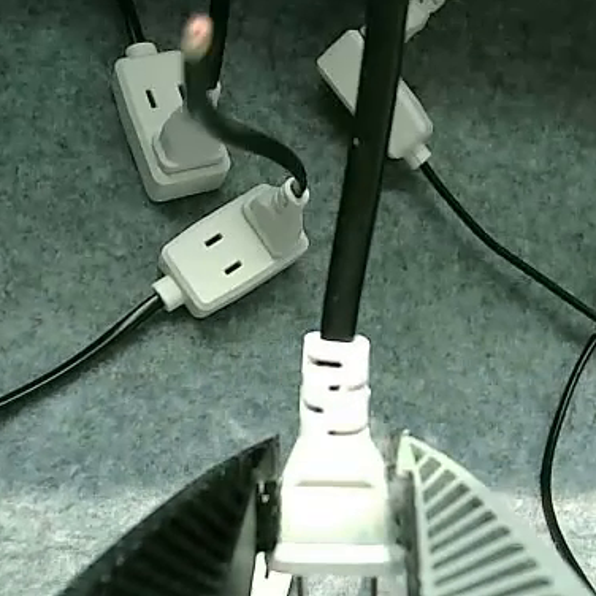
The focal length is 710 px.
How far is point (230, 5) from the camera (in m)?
0.288
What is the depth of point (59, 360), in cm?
24.6
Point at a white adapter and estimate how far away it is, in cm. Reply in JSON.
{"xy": [179, 160], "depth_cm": 24.3}
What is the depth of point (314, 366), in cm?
12.3
